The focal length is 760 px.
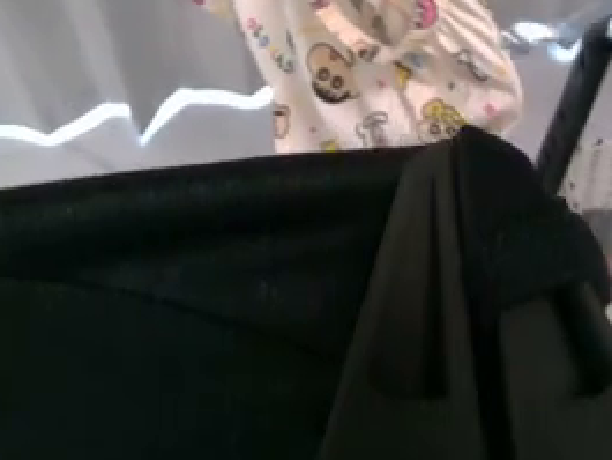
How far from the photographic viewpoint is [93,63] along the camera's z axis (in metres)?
1.428

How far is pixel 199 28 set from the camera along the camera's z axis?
1.405m

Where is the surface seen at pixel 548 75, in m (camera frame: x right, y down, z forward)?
(0.580, -0.370, 1.715)

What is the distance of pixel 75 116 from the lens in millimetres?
1548

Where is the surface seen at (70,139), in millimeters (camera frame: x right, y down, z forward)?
(-473, -187, 1581)

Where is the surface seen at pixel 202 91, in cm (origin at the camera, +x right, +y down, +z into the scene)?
(-20.9, -28.9, 156.8)

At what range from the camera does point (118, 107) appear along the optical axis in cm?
155.1

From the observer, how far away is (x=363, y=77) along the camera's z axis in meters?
0.613

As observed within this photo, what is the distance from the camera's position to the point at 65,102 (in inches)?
59.24

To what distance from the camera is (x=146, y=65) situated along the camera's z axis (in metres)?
1.452

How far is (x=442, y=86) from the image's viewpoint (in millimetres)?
571

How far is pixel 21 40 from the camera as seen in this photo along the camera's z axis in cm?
133.2

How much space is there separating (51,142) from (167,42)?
0.342 m
